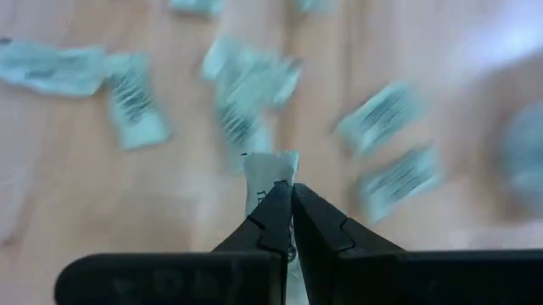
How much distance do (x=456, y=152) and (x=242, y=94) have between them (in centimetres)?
15.0

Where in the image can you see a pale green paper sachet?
(270, 173)

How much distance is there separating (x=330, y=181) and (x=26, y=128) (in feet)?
0.580

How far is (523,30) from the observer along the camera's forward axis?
21.9 cm

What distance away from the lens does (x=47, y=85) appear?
0.507 feet

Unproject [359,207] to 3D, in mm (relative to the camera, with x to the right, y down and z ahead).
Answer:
(55, 35, 170)

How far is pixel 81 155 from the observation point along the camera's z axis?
0.154 metres

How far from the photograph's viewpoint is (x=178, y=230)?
0.153m

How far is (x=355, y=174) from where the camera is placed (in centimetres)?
17.4

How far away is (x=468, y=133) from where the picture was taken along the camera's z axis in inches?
7.56

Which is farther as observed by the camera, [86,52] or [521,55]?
[521,55]

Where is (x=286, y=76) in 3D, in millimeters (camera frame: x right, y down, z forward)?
(10, -47, 176)

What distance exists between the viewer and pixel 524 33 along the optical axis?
218 mm

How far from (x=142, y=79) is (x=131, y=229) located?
8.6cm

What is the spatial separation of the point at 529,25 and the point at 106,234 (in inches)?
13.31

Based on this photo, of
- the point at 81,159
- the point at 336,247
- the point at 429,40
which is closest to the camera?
the point at 336,247

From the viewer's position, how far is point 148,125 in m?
0.158

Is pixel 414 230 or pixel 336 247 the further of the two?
pixel 414 230
